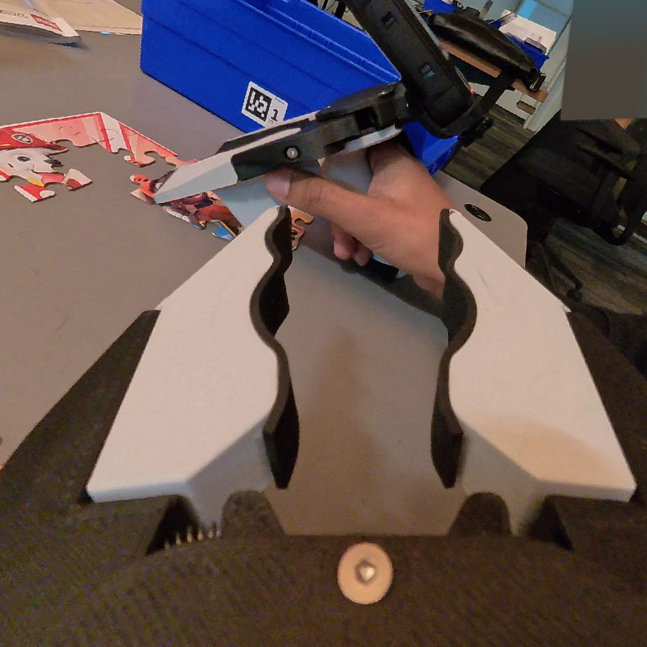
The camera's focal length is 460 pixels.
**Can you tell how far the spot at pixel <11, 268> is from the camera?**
21.4 cm

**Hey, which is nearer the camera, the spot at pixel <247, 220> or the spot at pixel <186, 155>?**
the spot at pixel <247, 220>

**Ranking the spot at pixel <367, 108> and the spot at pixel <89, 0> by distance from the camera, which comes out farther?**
the spot at pixel <89, 0>

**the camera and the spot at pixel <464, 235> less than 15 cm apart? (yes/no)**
yes

